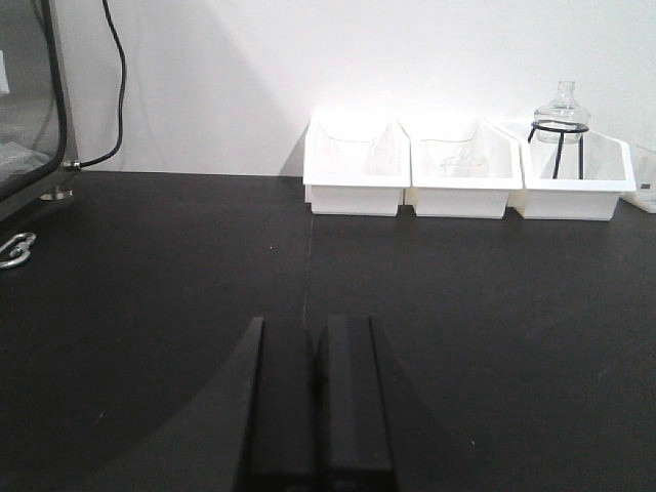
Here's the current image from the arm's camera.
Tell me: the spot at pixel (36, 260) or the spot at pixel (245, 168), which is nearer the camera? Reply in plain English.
Looking at the spot at pixel (36, 260) and the spot at pixel (245, 168), what sits nearer the lens is the spot at pixel (36, 260).
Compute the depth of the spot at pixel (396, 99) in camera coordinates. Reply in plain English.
The depth of the spot at pixel (396, 99) is 0.902 metres.
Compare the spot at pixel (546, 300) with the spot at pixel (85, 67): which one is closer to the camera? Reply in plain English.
The nearer to the camera, of the spot at pixel (546, 300) and the spot at pixel (85, 67), is the spot at pixel (546, 300).
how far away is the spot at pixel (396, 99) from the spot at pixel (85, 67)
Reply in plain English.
The 3D distance between the spot at pixel (85, 67) and the spot at pixel (396, 99) comes to 0.548 metres.
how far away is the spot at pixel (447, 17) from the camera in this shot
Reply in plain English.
Relative to the camera, the spot at pixel (447, 17) sits at a depth of 0.848 metres.
